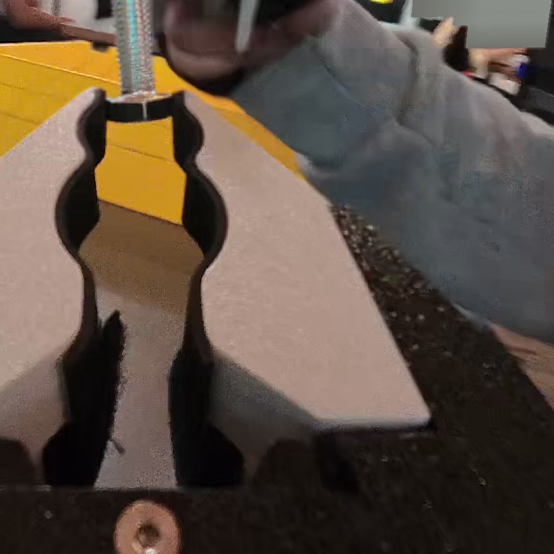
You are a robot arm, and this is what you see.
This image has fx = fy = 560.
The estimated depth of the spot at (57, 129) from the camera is 101 mm.
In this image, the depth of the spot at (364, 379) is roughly 76 mm.
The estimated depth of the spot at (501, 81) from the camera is 3585 mm.
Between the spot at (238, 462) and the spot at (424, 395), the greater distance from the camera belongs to the spot at (238, 462).
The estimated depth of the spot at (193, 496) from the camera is 58 mm.
